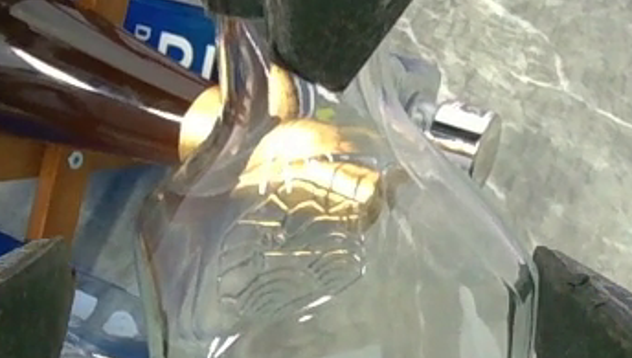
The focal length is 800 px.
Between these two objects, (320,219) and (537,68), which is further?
(537,68)

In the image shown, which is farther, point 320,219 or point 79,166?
point 79,166

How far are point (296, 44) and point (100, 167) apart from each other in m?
0.264

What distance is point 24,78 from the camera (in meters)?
0.264

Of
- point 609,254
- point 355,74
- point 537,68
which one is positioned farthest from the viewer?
point 537,68

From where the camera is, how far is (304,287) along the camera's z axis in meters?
0.121

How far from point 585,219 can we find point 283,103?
0.942ft

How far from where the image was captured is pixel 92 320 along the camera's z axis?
307 mm

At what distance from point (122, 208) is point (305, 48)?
0.285m

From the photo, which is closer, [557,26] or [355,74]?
[355,74]

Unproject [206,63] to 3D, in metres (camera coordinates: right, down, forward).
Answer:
(-0.047, -0.050, 0.340)

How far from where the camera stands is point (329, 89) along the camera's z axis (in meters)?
0.116

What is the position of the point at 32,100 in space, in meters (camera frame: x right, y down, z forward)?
(-0.094, -0.026, 0.265)

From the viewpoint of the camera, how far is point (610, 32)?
45.4cm

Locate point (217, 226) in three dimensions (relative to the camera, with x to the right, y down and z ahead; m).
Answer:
(-0.015, 0.008, 0.126)

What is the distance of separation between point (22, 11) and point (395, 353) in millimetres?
210

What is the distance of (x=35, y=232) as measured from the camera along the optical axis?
329 mm

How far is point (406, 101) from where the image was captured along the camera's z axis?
0.315 m

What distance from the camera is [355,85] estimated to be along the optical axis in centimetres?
12.3

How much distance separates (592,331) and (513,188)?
0.285m

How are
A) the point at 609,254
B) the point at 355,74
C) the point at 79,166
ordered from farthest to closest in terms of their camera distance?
the point at 609,254 → the point at 79,166 → the point at 355,74

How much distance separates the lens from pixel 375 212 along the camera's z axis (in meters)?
0.122

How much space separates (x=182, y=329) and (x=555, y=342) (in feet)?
0.201
